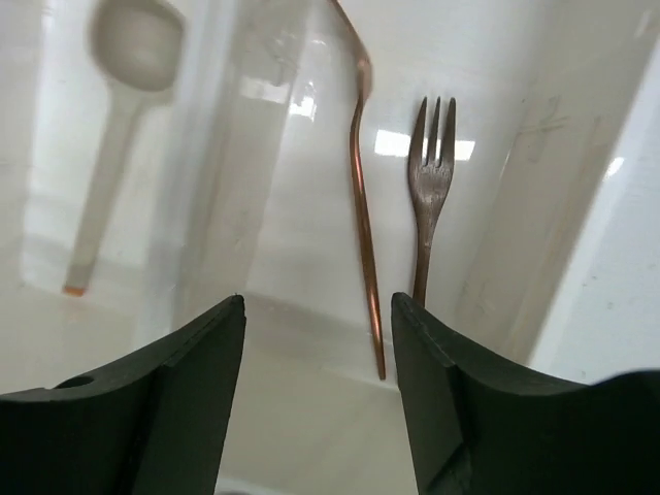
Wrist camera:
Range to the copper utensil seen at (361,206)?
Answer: The scene depth at the copper utensil seen at (361,206) is 219 millimeters.
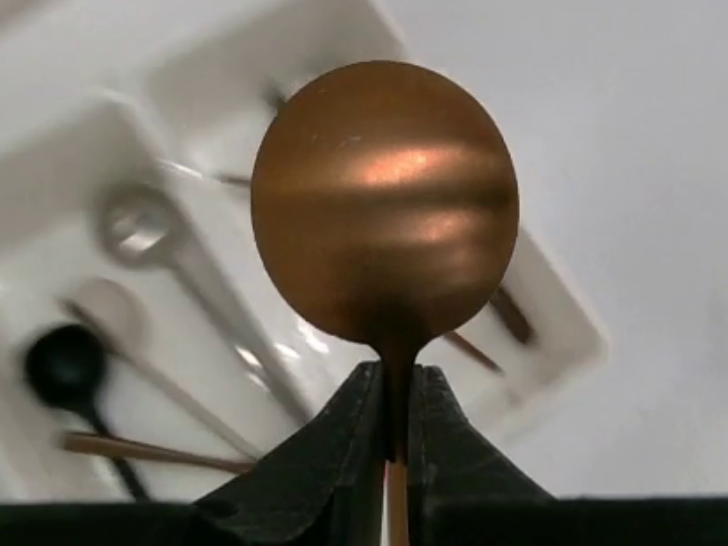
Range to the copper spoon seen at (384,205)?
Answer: The scene depth at the copper spoon seen at (384,205) is 124 millimeters.
